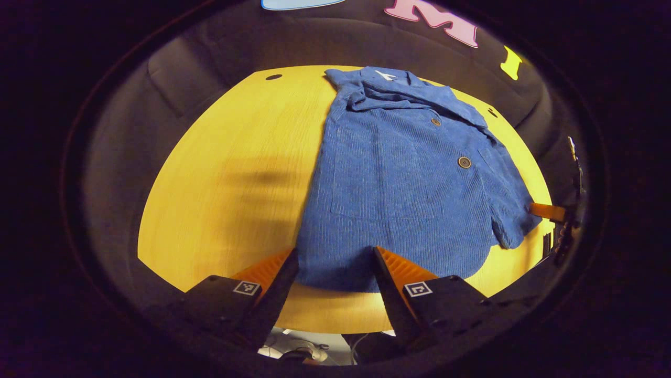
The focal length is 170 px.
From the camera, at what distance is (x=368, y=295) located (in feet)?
0.429

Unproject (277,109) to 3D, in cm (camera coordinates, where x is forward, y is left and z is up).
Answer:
(26.8, 11.1, 18.0)

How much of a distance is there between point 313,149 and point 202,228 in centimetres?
19.2

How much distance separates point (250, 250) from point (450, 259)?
215mm

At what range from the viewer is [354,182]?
18.5 cm

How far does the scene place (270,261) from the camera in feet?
0.360

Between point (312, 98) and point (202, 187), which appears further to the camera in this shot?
point (312, 98)

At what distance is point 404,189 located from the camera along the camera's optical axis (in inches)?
7.15

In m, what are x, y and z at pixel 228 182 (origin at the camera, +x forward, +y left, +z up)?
(0.193, 0.144, 0.017)

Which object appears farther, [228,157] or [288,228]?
[228,157]

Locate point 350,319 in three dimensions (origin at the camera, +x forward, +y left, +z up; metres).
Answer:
(0.119, -0.015, -0.139)

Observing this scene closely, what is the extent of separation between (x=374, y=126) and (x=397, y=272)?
220mm

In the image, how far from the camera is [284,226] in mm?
167

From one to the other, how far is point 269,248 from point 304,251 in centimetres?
4.0

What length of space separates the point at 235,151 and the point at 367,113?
0.734 feet

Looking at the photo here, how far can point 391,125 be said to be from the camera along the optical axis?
0.232m

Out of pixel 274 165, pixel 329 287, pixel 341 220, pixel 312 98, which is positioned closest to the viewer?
pixel 329 287

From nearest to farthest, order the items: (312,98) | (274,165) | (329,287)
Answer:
1. (329,287)
2. (274,165)
3. (312,98)

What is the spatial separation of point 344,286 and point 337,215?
0.079 meters

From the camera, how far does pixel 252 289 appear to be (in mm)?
66

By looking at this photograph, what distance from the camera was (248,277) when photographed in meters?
0.082

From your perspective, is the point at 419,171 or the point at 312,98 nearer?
the point at 419,171

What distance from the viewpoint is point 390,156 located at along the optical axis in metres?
0.202
